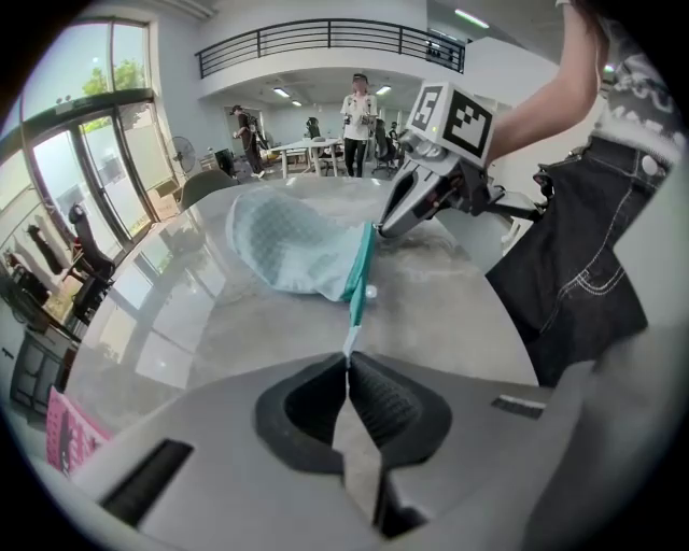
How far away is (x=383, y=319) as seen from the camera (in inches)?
5.75

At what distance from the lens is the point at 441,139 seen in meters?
0.12

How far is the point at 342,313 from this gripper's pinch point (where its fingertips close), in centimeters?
4.3

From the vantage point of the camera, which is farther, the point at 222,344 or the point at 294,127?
the point at 294,127

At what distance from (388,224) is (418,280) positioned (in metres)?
0.08

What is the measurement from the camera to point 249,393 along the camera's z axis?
103mm

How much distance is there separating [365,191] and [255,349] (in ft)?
1.31

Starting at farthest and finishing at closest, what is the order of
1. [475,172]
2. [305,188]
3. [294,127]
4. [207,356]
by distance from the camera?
[294,127]
[305,188]
[475,172]
[207,356]

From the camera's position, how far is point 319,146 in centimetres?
133.4

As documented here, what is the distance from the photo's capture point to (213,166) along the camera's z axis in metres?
2.44

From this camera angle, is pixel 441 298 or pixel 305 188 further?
pixel 305 188

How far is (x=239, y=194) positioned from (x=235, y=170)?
4323 mm

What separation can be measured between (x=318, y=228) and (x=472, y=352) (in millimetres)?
221

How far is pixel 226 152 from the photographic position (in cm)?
269.5

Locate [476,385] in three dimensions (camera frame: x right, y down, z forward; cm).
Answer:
(11.2, 9.7, 9.9)

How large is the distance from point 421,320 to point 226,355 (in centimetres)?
18.1

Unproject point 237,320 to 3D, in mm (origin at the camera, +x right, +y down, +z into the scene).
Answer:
(-105, 46, 138)

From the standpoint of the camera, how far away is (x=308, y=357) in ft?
0.39

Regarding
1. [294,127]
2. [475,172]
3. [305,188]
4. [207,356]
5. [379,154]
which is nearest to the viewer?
[207,356]

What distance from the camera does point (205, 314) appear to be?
0.14 metres

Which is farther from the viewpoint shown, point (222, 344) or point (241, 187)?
point (241, 187)

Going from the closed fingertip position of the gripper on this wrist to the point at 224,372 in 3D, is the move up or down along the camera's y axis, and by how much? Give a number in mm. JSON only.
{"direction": "down", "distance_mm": 30}

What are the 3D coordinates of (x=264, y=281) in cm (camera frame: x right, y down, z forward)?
(-9.2, 1.0, 17.3)

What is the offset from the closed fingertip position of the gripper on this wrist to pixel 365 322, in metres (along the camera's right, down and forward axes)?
(0.010, -0.008, 0.033)

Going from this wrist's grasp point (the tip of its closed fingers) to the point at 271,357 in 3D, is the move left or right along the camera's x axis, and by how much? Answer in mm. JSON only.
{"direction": "left", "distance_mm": 68}

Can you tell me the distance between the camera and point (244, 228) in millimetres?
151

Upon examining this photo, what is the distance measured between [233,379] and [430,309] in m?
0.19
